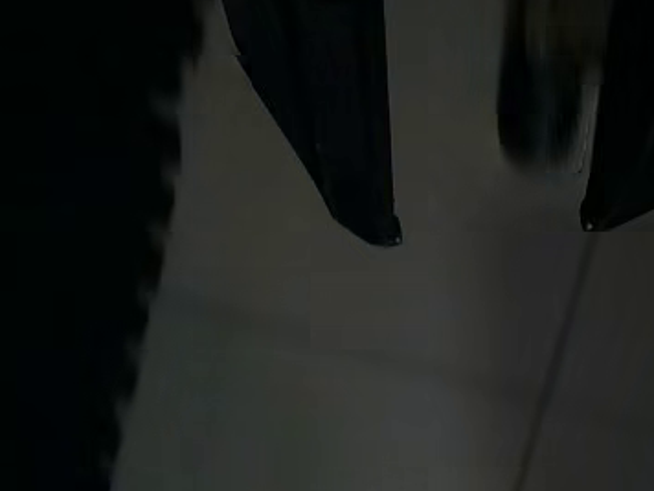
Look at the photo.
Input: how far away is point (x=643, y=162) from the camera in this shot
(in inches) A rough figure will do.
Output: Roughly 3in from the viewpoint.
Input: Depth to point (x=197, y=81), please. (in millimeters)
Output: Close to 684mm.
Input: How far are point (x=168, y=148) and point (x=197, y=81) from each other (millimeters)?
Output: It comes to 64mm.
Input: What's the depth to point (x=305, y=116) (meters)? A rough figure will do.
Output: That's 0.09m.
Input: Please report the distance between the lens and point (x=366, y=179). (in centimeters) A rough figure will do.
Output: The camera is 9cm from point (x=366, y=179).
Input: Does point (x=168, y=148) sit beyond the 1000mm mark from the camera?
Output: Nope
